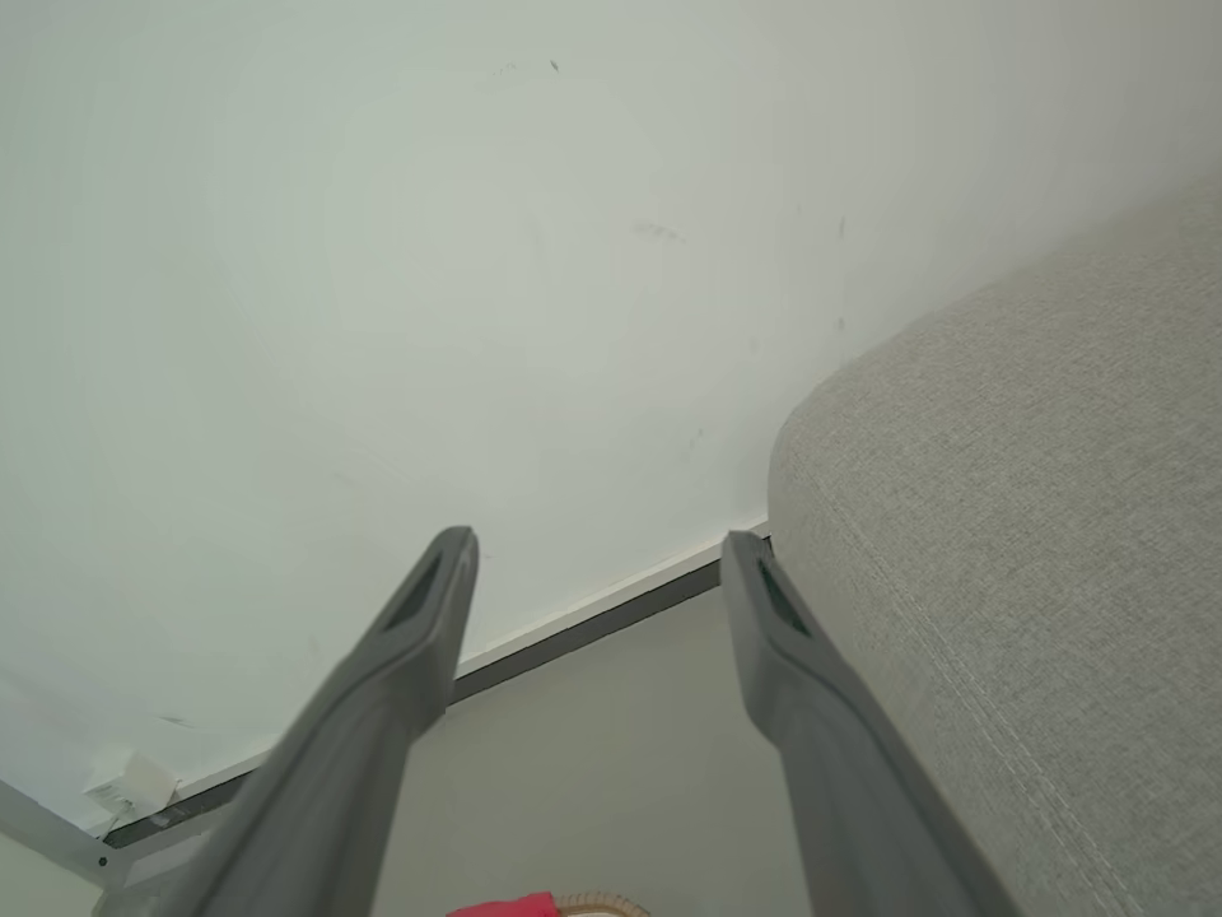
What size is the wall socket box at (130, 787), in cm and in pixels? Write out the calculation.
Actual size: about 11.7 cm
Edge pixels: (96, 766), (162, 807)
Size in pixels = sqrt((162 - 96)^2 + (807 - 766)^2) = 78 px
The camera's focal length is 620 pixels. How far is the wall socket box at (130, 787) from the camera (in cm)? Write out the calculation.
Depth = focal length * actual size / size in pixels = 620 * 11.7 / 78 = 93.0 cm
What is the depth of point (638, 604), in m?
0.84
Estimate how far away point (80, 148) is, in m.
0.53
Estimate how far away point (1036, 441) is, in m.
0.27
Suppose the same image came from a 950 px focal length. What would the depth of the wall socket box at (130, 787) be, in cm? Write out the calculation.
Depth = focal length * actual size / size in pixels = 950 * 11.7 / 78 = 142.5 cm
